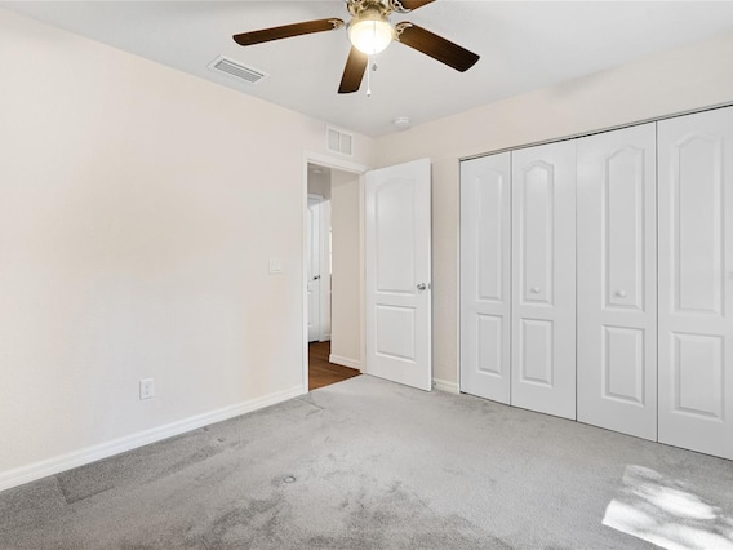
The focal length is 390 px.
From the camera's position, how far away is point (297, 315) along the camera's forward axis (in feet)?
10.8

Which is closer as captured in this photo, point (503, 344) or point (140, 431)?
point (140, 431)

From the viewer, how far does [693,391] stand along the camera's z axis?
7.69ft

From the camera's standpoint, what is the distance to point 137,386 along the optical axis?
239cm

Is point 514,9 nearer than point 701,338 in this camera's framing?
Yes

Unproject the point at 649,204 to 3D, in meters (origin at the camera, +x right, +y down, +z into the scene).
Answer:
(1.79, -0.44, 2.46)

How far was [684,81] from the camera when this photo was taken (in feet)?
7.65

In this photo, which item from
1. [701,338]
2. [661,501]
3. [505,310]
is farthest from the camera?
[505,310]

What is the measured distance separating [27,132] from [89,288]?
868 millimetres

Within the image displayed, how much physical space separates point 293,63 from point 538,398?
294cm

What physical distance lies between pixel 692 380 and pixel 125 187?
142 inches

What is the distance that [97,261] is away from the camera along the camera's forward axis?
2.23 meters

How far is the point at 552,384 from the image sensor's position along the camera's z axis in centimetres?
289

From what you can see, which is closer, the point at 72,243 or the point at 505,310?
the point at 72,243

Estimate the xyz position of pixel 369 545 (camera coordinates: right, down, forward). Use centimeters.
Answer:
(1, 108, 155)

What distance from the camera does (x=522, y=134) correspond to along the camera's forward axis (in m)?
2.98

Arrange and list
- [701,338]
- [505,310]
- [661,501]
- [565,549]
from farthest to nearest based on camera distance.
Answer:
1. [505,310]
2. [701,338]
3. [661,501]
4. [565,549]

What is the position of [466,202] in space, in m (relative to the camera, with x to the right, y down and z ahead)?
(0.86, -0.63, 3.32)

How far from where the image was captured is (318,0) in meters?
1.89

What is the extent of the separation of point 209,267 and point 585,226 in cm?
265

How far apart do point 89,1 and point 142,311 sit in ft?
5.45

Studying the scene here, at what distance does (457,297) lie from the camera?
11.1ft

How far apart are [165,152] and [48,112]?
60 cm
